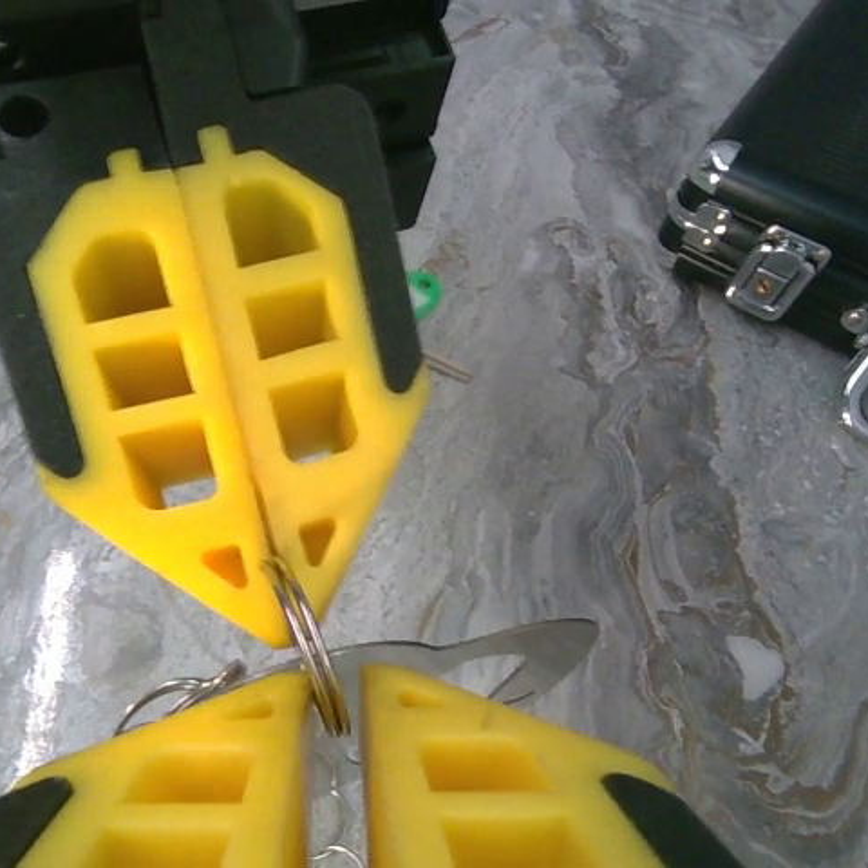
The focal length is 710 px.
Is the metal handle seen at [861, 366] leftwards compared to the claw?
1: Yes
2: No
=> 2
How far must you still advance to be level with the metal handle seen at [861, 366]?
1: 19.5 centimetres
2: 38.8 centimetres
=> 1
